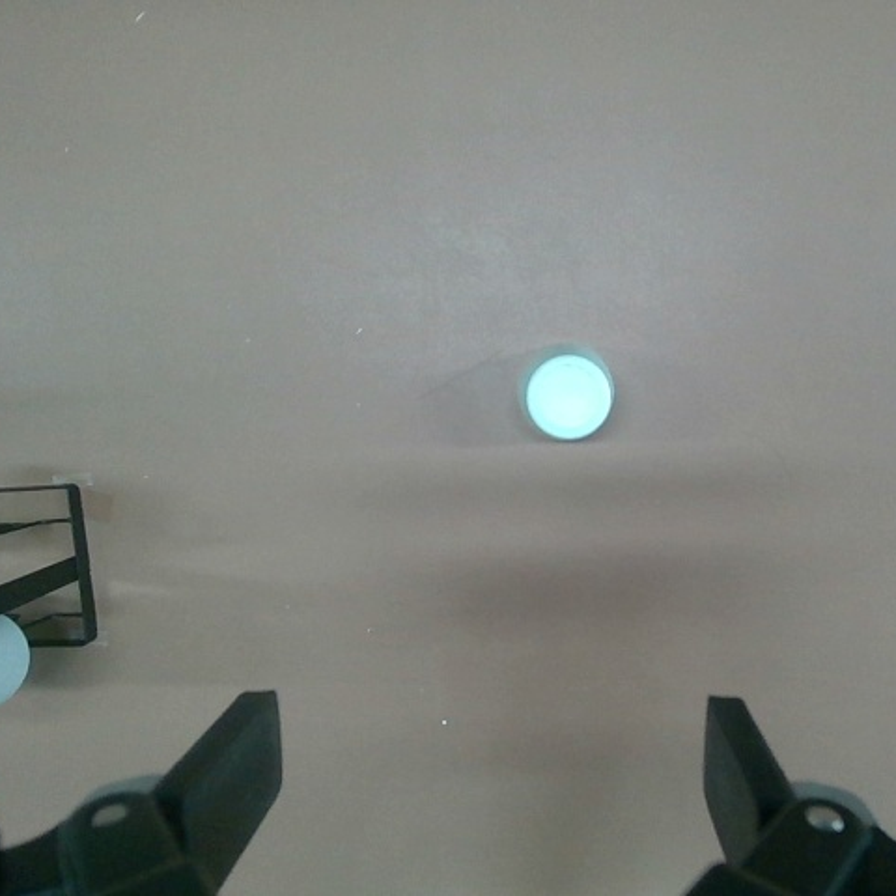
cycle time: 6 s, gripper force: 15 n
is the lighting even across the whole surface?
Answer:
no, there's a soft glare in the upper part and darker shadowy bands lower down.
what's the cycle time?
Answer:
6 seconds
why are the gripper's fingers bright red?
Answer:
they aren't red, the gripper's fingers are black.
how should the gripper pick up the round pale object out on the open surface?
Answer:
grip it gently by its sides
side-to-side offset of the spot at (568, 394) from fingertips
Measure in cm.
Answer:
2.8 right
